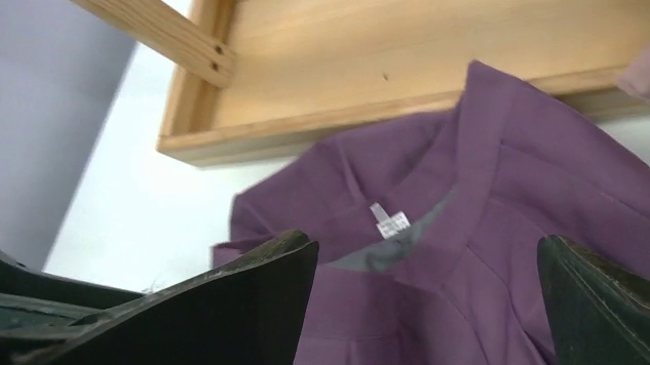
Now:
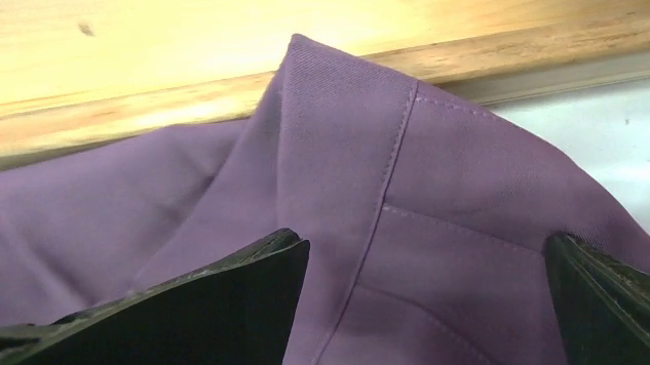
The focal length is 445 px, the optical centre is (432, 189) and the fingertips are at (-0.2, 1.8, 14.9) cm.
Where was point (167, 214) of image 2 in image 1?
[407, 161]
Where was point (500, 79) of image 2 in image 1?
[591, 96]
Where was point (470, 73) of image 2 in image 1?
[574, 90]
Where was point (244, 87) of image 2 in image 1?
[454, 96]
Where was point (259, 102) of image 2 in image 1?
[457, 102]
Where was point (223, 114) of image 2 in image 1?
[442, 108]
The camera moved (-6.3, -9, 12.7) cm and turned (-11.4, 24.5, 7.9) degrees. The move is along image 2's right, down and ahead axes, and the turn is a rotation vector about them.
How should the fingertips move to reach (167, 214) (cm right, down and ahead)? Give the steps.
Same point in image 1: (407, 161)
Lens distortion: small
Without the rotation = (407, 161) rotated by (11.4, -24.5, -7.9) degrees = (182, 78)
Parallax in y = 78 - 214 = -136 px
Pixels from centre = 78 - 189 = -111 px
Depth = (focal length × move down - pixels from centre × move ahead) / parallax = (445 × (-9) - (-111) × 12.7) / (-136) = (-4005 - (-1409.7)) / (-136) = -2595.3 / (-136) = 19.1 cm
Right of the camera = (x - centre x) × depth / focal length = (167 - 432) × 19.1 / 445 = -11.4 cm
Down from the camera = (y - centre y) × depth / focal length = (214 - 189) × 19.1 / 445 = 1.1 cm
From the fingertips = (right, down, depth) - fingertips = (-11.4, 1.1, 19.1) - (-0.2, 1.8, 14.9) = (-11.2, -0.7, 4.2) cm
Between the fingers? no
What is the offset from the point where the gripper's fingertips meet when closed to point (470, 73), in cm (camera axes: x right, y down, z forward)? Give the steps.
Same point in image 1: (574, 90)
Lens distortion: small
Without the rotation = (574, 90) rotated by (11.4, -24.5, -7.9) degrees = (360, -10)
Parallax in x = 360 - 470 = -110 px
Pixels from centre = 360 - 432 = -72 px
Depth = (focal length × move right - pixels from centre × move ahead) / parallax = (445 × (-6.3) - (-72) × 12.7) / (-110) = (-2803.5 - (-914.4)) / (-110) = -1889.1 / (-110) = 17.2 cm
Right of the camera = (x - centre x) × depth / focal length = (470 - 432) × 17.2 / 445 = 1.5 cm
Down from the camera = (y - centre y) × depth / focal length = (73 - 189) × 17.2 / 445 = -4.5 cm
From the fingertips = (right, down, depth) - fingertips = (1.5, -4.5, 17.2) - (-0.2, 1.8, 14.9) = (1.7, -6.3, 2.3) cm
Between the fingers? no
